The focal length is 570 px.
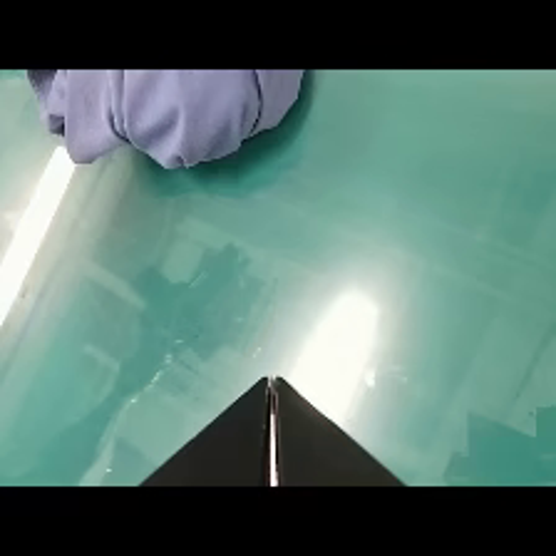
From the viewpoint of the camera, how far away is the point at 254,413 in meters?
0.14

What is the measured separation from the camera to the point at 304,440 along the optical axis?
0.12 metres

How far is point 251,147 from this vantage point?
16.74 inches

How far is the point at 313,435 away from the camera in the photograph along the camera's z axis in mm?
126

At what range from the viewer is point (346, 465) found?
0.11 meters

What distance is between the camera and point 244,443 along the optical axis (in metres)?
0.12

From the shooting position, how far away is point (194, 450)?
11.7 cm
